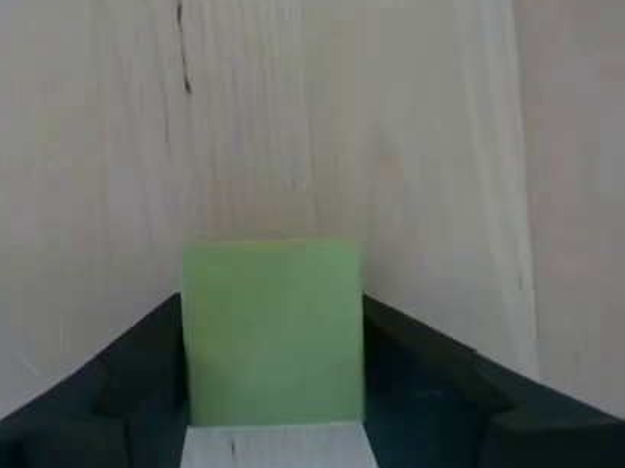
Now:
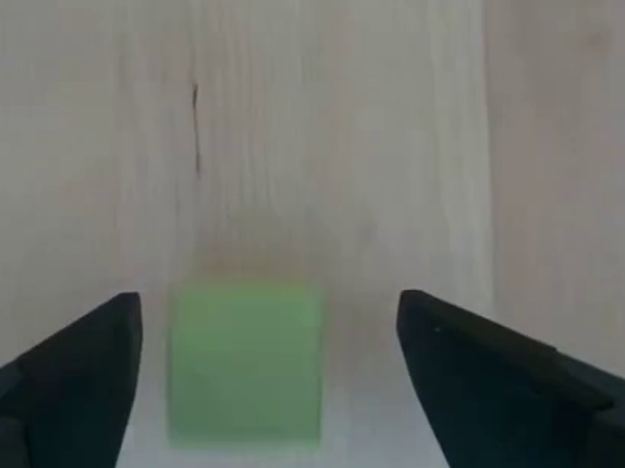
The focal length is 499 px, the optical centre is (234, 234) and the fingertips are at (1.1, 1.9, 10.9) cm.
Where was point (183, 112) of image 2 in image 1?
[166, 28]
